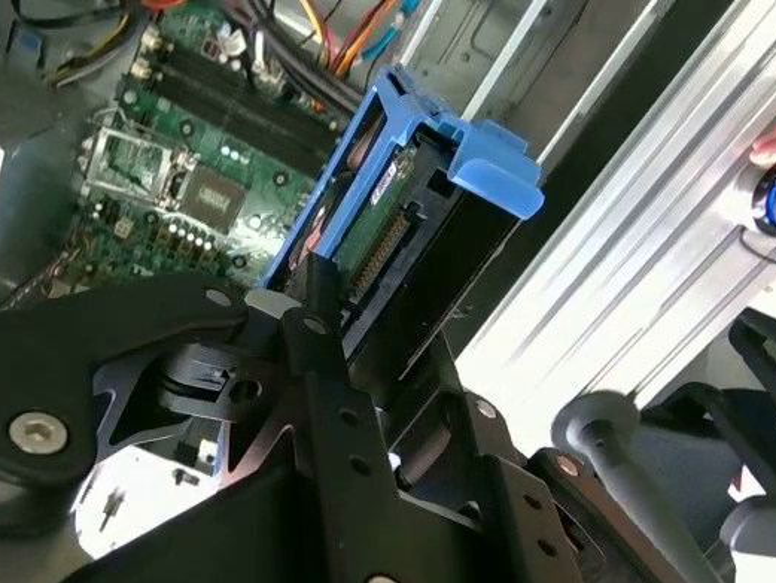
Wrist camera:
<question>What depth does the camera see the square chip at?</question>
<answer>17 in</answer>
<question>Is the breadth of the square chip smaller than 0.8 in?</question>
<answer>nope</answer>
